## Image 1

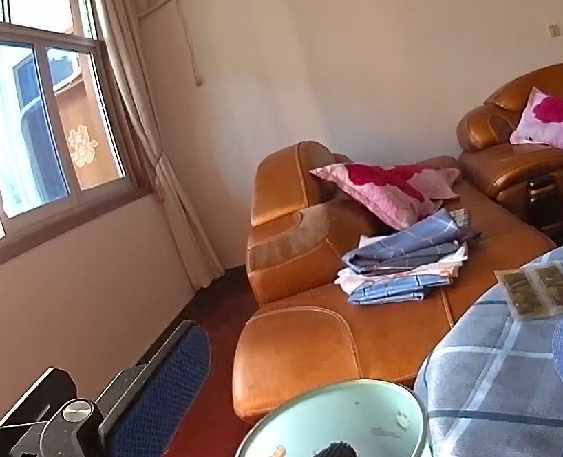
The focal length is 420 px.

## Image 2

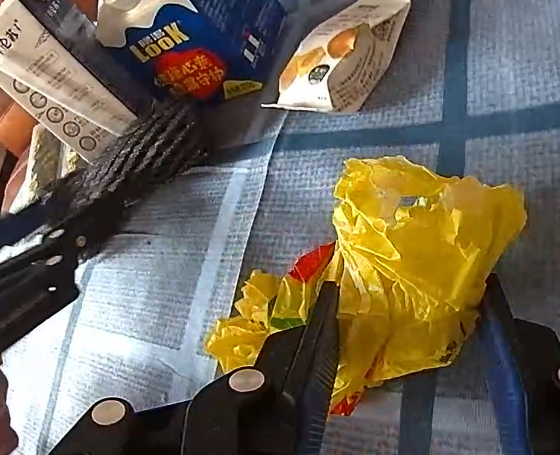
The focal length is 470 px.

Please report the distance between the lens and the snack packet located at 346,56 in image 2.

0.6 ft

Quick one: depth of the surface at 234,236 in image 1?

10.0 ft

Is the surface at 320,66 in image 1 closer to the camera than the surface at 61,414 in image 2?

nope

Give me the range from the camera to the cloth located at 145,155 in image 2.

0.7 ft

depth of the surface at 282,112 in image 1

9.2 ft

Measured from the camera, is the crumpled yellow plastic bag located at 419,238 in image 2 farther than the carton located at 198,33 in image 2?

nope

